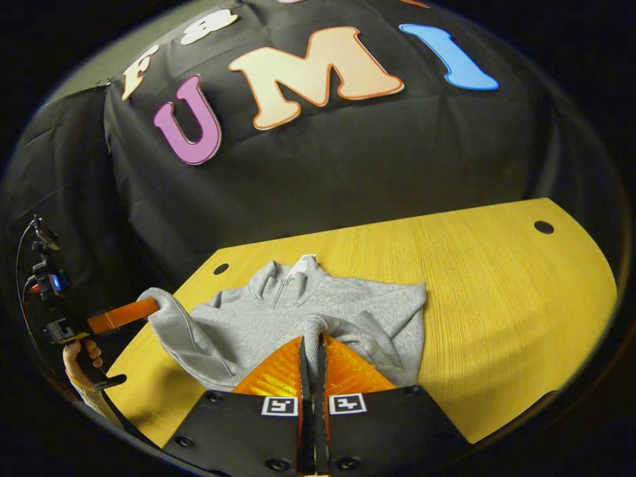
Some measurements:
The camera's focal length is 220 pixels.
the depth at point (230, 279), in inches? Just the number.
21.6
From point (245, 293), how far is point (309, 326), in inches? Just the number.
13.2
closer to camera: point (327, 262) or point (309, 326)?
point (309, 326)
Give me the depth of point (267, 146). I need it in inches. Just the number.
19.4
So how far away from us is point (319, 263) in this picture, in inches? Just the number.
19.3
